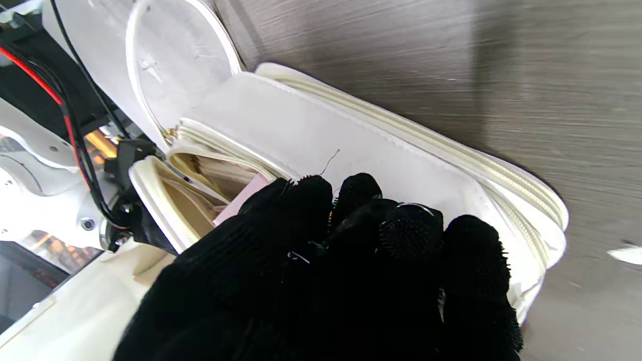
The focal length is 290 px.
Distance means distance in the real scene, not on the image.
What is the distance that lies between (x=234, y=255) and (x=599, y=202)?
0.502 feet

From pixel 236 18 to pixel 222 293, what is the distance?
194mm

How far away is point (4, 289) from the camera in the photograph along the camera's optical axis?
3.490m

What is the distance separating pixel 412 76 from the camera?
141mm

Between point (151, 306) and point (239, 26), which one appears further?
point (239, 26)

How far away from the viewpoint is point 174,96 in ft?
1.310

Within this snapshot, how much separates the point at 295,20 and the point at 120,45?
0.366 meters

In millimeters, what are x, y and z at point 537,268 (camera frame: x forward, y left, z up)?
(145, -111, -45)

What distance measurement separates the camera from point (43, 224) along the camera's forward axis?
0.806 ft

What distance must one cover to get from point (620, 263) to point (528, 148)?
77 millimetres

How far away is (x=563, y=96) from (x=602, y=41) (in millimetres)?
21

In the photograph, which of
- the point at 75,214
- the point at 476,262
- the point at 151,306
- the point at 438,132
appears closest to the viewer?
the point at 151,306

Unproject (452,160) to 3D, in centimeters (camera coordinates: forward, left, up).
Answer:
(14.3, -6.5, 1.0)

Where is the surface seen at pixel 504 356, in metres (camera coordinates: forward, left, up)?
(0.077, -0.051, -0.048)

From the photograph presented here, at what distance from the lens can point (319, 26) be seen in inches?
6.16

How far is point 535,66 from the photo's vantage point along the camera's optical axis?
0.106 m

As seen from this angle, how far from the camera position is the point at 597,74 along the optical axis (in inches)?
3.77

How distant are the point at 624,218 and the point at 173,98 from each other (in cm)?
46.7

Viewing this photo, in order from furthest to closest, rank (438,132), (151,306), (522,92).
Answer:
(438,132) > (522,92) > (151,306)

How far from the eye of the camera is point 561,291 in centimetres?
17.9

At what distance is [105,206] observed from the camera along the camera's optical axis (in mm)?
254

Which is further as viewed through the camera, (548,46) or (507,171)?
(507,171)

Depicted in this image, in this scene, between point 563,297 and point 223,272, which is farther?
point 563,297
